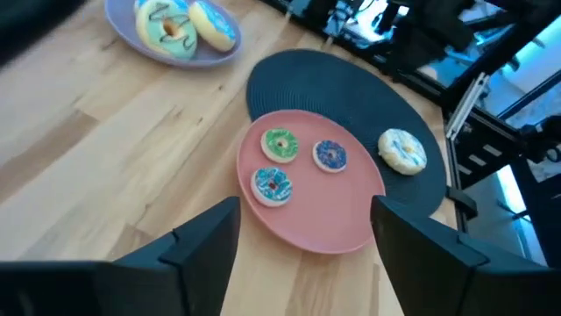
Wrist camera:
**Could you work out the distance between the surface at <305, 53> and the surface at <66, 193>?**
18.3in

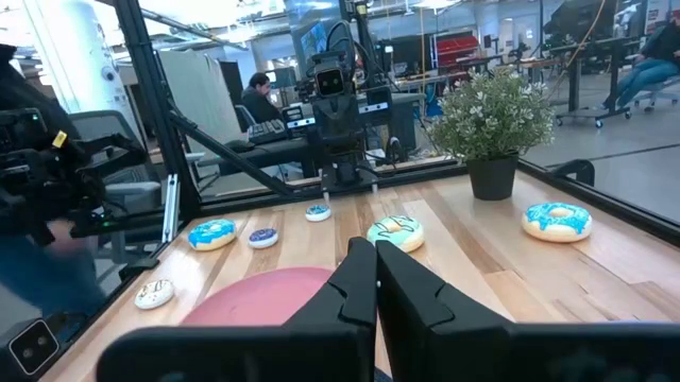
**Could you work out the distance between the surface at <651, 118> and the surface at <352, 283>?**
195.8in

